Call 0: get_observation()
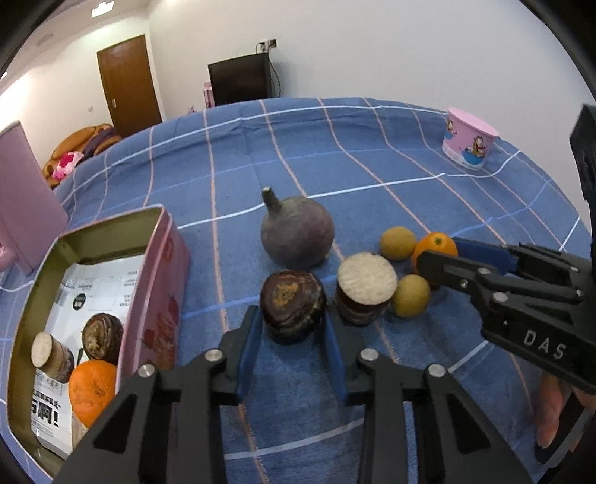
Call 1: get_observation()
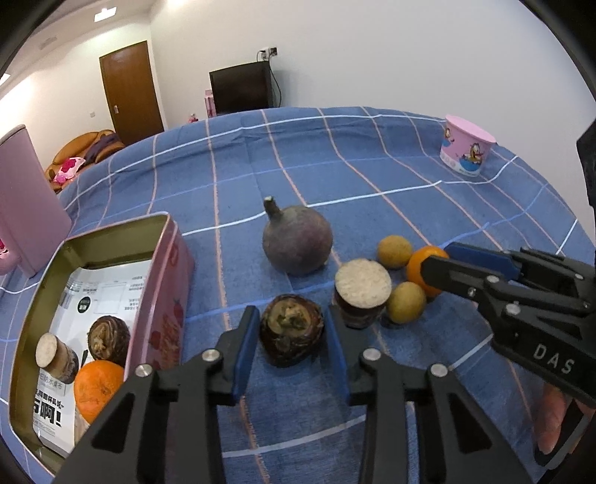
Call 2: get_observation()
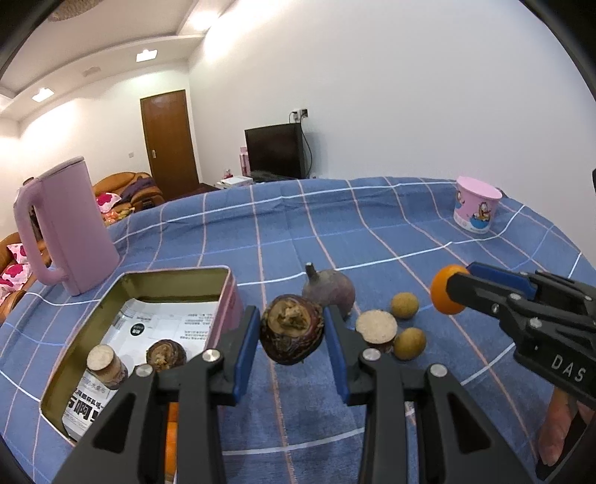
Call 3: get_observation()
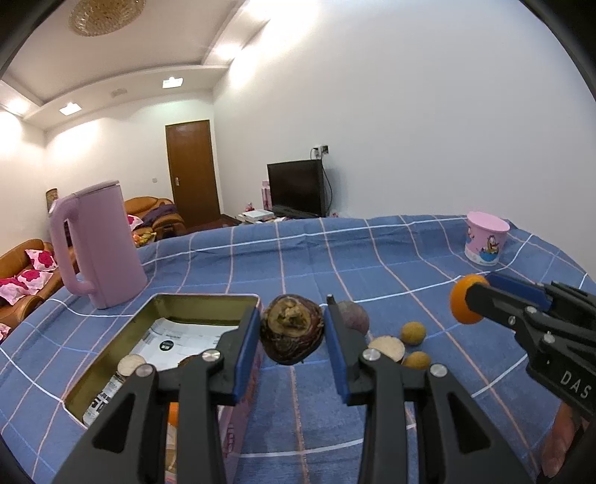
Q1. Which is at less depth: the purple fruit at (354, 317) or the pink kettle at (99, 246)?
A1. purple fruit

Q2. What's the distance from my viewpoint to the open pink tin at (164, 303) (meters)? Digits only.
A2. 0.261

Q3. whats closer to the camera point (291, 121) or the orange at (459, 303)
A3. orange at (459, 303)

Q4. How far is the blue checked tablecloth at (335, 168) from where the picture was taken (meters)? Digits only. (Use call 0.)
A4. 0.252

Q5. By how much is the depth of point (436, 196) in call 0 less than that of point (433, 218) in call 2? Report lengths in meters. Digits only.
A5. 0.166

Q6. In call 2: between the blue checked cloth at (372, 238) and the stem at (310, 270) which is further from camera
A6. blue checked cloth

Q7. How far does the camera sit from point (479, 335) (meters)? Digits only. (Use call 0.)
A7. 0.110

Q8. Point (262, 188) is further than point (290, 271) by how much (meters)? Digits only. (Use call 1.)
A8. 0.098

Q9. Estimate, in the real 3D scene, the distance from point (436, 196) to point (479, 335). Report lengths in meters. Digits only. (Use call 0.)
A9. 0.161

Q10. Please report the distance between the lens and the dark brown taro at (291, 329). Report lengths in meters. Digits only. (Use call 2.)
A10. 0.110

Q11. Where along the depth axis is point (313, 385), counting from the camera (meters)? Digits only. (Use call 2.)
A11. 0.148

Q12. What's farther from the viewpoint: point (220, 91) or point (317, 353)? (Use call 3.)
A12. point (220, 91)

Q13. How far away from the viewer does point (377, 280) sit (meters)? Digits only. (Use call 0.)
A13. 0.115

